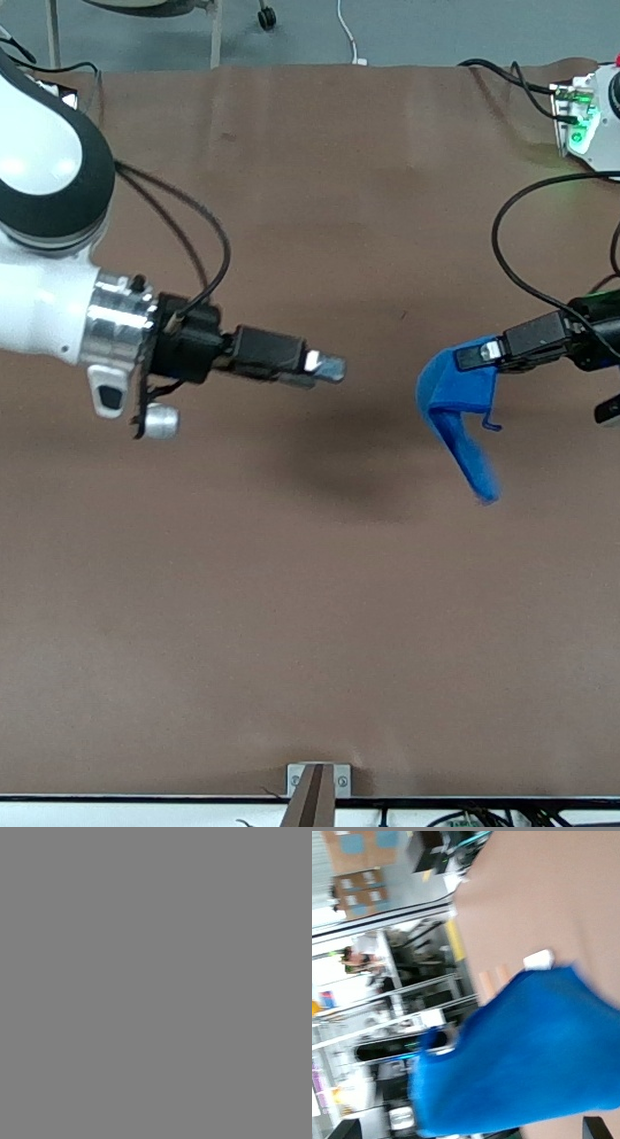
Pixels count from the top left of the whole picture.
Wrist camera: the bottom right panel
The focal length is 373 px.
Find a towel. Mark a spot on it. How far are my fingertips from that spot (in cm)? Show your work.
Where the fingertips would meet: pixel (472, 1124), depth: about 16.4 cm
Towel: pixel (542, 1056), depth: about 24.2 cm
Forward = object depth - fingertip depth = 24.2 - 16.4 = 7.8 cm
Right of the fingertips: about 4.1 cm
Down from the fingertips: about -1.6 cm
Straight-line distance = sqrt(forward^2 + right^2 + down^2) = sqrt(7.8^2 + 4.1^2 + (-1.6)^2) = 9.0 cm
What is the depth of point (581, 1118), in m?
0.89
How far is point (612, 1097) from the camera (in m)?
0.26
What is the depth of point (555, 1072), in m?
0.24
